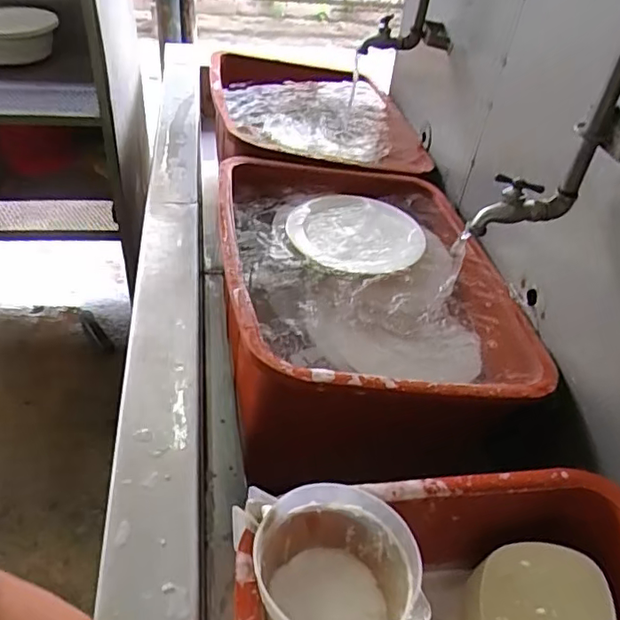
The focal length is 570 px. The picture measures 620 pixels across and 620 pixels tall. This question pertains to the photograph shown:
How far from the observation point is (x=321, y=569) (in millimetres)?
606

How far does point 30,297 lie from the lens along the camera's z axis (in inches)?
82.94

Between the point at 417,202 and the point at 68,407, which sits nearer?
the point at 417,202

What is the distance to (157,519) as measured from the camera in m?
0.645

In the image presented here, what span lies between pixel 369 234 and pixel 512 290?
0.818 feet

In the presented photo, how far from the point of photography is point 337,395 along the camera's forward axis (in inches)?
26.44

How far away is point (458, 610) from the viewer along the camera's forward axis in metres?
0.661

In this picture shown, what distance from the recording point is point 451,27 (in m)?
1.030

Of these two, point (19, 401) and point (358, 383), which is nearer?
point (358, 383)

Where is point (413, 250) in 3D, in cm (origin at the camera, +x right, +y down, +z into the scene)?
(17.1, -9.8, 94.0)

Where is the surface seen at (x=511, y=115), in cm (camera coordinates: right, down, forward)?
(32.8, -31.7, 92.8)

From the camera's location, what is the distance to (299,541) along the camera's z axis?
1.958 ft

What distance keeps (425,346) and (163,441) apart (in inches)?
14.43

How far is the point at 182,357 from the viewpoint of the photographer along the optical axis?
82.2 cm

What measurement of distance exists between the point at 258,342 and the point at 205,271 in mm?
571

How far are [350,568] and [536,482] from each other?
0.727ft

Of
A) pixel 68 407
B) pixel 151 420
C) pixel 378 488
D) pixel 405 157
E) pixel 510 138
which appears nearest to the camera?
pixel 378 488

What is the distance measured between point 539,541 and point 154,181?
0.979m

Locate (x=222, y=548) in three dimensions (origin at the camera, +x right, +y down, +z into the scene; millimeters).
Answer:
(-126, 344, 821)

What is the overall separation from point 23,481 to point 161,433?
0.962 metres

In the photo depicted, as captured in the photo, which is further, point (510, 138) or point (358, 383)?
point (510, 138)

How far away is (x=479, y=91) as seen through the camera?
100.7 cm

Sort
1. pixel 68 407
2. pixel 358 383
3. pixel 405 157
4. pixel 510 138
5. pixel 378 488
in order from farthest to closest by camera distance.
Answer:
pixel 68 407 > pixel 405 157 > pixel 510 138 > pixel 358 383 > pixel 378 488
